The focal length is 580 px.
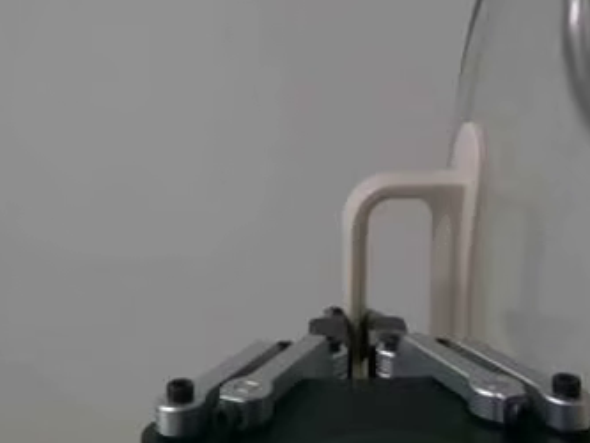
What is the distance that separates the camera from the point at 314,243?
2.004 feet

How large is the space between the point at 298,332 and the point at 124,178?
248 millimetres

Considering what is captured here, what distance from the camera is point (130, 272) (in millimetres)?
647

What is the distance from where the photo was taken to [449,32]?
52.9cm

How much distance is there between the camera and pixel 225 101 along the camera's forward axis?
573 mm

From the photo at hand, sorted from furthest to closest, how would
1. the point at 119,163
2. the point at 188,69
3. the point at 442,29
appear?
the point at 119,163, the point at 188,69, the point at 442,29

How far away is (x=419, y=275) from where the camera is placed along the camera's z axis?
61.1 centimetres

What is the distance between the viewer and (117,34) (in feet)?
1.850

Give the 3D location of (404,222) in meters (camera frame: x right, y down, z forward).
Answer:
(0.113, 0.000, 0.594)

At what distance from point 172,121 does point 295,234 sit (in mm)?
169

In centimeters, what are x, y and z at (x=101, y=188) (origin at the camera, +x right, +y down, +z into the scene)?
(-20.2, -3.5, 61.9)

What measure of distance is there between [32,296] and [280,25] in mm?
408

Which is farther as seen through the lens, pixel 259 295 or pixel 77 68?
pixel 259 295

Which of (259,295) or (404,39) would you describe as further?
(259,295)

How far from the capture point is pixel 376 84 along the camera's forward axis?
21.69 inches

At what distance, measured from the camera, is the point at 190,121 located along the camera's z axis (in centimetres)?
58.4

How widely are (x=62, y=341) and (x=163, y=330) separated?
0.397 ft

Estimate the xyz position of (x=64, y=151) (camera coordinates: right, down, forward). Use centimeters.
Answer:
(-23.8, -7.3, 61.0)

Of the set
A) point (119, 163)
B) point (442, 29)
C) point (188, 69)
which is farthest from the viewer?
point (119, 163)

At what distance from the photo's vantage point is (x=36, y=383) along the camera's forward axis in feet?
2.322

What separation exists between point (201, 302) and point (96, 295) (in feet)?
0.386

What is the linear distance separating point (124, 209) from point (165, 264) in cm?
7.3
